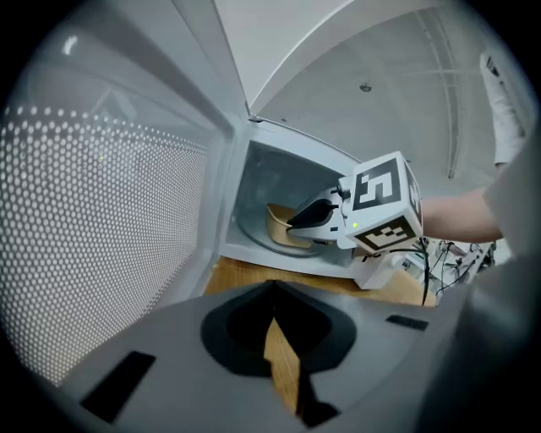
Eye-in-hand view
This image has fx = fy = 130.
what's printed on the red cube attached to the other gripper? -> the cube is actually white, and it has black square marker patterns on it.
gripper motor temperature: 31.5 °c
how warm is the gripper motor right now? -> the gripper motor is at 31.5 °c.
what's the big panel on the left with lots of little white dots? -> a microwave door
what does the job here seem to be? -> putting something in or taking it out of a microwave
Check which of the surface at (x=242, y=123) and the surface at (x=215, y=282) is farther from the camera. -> the surface at (x=215, y=282)
